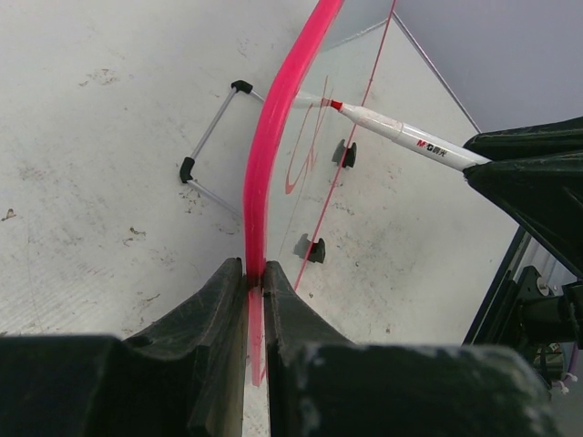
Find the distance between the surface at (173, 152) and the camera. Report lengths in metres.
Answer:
0.379 metres
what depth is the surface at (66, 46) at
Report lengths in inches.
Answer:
14.0 inches
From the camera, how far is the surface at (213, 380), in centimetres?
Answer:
6.3 centimetres
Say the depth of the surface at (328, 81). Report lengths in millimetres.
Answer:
536 millimetres
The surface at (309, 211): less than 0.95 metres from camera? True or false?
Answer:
true
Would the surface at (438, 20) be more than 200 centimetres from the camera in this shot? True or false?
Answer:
false
